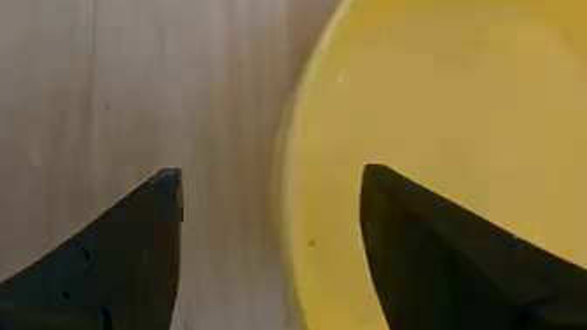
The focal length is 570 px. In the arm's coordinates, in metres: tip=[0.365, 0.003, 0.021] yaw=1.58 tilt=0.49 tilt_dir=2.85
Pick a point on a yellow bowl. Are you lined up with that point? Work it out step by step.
Yellow bowl: at (524, 107)
Going straight down, the gripper lands at: (241, 180)
Gap right in the picture ≈ 0.075 m
Gap up in the picture ≈ 0.018 m
Picture right, in the arm's axes = (cos(yaw), sin(yaw)) = (cos(1.58), sin(1.58)) = (-0.009, 1.000)
Picture up, in the arm's axes = (-sin(yaw), cos(yaw)) = (-1.000, -0.009)
Move = gap right * picture right + gap up * picture up = 0.075 * (-0.009, 1.000) + 0.018 * (-1.000, -0.009) = (-0.019, 0.075) m
Target = tip + move = (0.365, 0.003) + (-0.019, 0.075) = (0.346, 0.078) m
Length of the move = sqrt((-0.019)^2 + 0.075^2) = 0.077 m
Lined up (within 0.02 m)? 0.077 >= 0.02, so no
